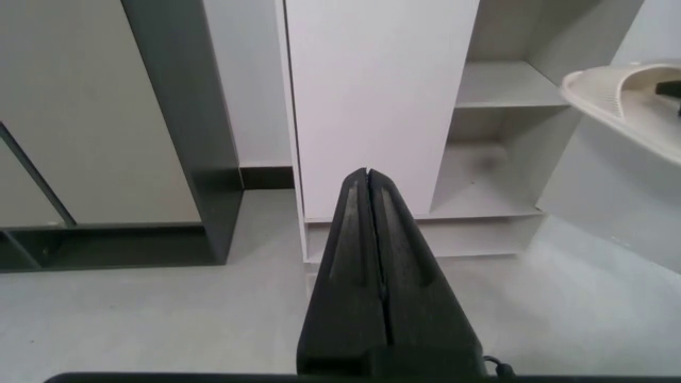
How far is the surface at (465,120) from where the picture was taken? In centimeters, please.
79.2 cm.
How far is the surface at (409,139) from where the picture was taken? In centimeters, please.
55.5 cm.
How far is the surface at (134,323) from where the picture was taken? In centimeters, please.
63.9 cm.
